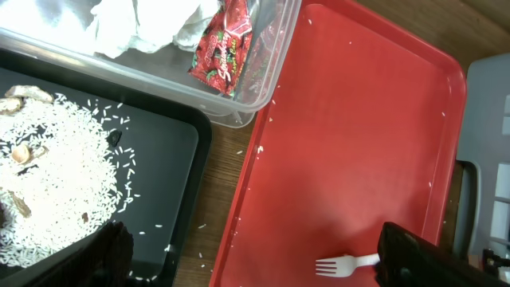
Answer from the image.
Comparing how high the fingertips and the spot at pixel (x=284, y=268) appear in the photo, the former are higher.
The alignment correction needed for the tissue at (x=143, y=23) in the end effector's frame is 10 centimeters to the left and 7 centimeters up.
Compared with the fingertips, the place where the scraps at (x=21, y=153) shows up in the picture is higher.
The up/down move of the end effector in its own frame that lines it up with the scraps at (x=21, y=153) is 3 centimeters down.
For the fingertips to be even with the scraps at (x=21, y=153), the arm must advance 13 centimeters.
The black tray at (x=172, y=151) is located 20 centimeters from the end effector's fingertips.
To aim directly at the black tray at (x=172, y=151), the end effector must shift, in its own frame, down.
